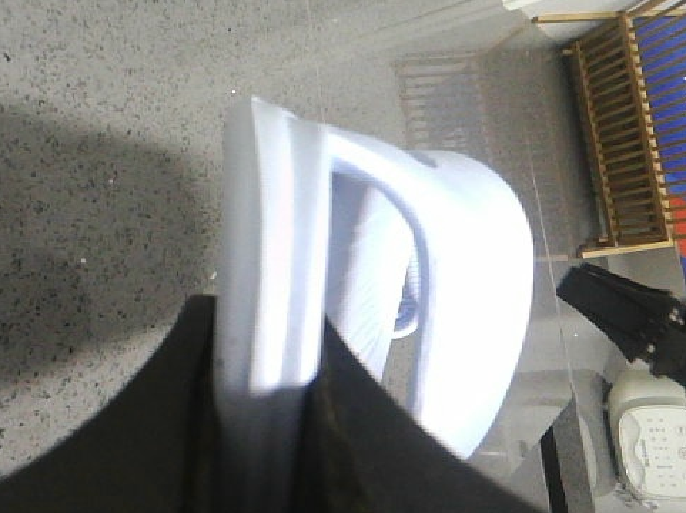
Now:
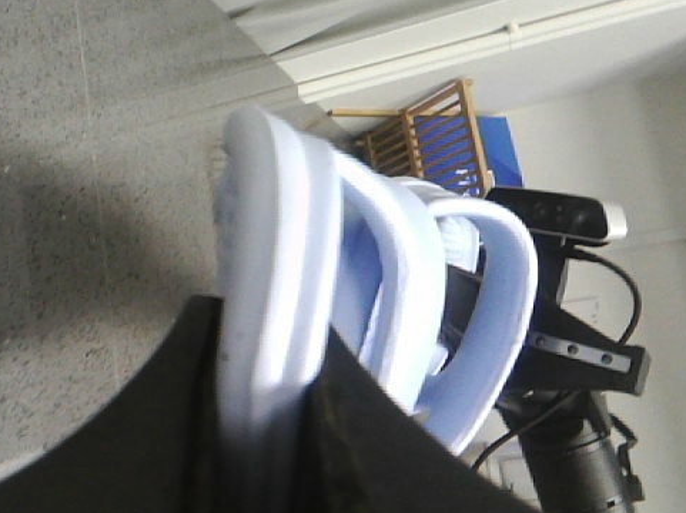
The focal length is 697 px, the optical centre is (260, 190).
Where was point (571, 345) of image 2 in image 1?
out of view
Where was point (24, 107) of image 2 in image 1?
[258, 22]
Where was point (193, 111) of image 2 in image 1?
[400, 22]
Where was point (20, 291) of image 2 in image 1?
hidden
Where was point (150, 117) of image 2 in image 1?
[362, 29]
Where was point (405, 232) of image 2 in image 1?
moved
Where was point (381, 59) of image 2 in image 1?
out of view
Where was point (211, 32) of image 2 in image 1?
out of view
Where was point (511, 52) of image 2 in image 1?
out of view
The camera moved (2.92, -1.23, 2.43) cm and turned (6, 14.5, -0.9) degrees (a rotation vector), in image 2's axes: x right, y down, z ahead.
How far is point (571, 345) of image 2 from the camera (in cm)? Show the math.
In image 1: out of view, so can't triangulate
Depth by eye ≈ 34.3 cm
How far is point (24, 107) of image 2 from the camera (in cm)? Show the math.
In image 1: (258, 22)
Lens distortion: small
Corrected for the turn = (258, 22) rotated by (-6, -14.5, 0.9) degrees = (81, 92)
Shift in x = 81 - 24 = 57 px
Pixels from centre = 81 - 260 = -179 px
Depth = (focal length * move right - pixels from centre * move ahead) / shift = (697 * 2.92 - (-179) * 2.43) / 57 = (2035.24 - (-434.97)) / 57 = 2470.21 / 57 = 43.3 cm
